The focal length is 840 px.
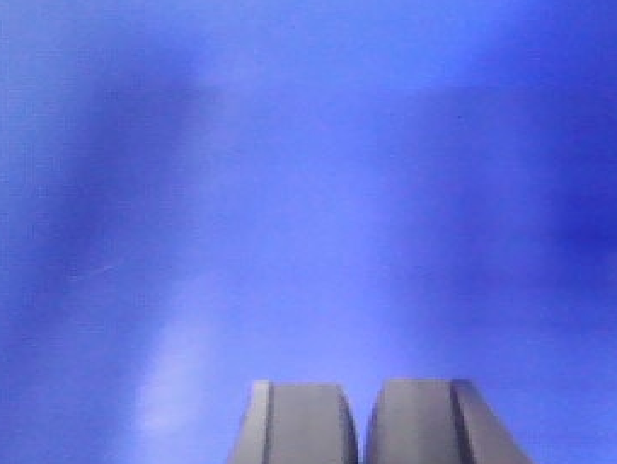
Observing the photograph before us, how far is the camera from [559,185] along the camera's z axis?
507 millimetres

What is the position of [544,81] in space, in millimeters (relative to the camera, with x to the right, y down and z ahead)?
(151, -97, 533)

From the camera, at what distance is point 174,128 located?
1.790 feet

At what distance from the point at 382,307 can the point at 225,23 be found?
0.201m

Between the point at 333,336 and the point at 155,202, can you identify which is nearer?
the point at 333,336

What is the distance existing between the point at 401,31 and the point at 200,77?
0.133 metres

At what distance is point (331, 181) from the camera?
516 mm

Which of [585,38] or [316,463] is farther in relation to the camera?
[585,38]

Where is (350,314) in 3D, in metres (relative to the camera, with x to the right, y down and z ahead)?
(0.023, 0.045, 0.456)

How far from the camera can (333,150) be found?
53.1cm

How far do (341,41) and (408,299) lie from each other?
0.170m

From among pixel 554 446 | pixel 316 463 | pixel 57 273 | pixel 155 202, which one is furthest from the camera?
pixel 155 202

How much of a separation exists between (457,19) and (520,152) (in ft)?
0.302

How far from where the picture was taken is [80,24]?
19.39 inches

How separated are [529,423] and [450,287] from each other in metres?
0.088

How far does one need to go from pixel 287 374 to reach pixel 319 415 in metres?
0.335

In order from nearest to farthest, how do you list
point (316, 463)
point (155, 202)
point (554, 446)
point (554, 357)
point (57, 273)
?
point (316, 463), point (554, 446), point (554, 357), point (57, 273), point (155, 202)

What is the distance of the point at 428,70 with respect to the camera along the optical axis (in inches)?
20.99

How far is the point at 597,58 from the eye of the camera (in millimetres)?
512

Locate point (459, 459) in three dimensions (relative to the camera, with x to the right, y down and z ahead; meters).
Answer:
(0.017, 0.026, 0.096)

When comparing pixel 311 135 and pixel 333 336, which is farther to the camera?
pixel 311 135

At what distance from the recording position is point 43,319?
0.452 meters

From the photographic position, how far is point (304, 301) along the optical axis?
1.516 feet
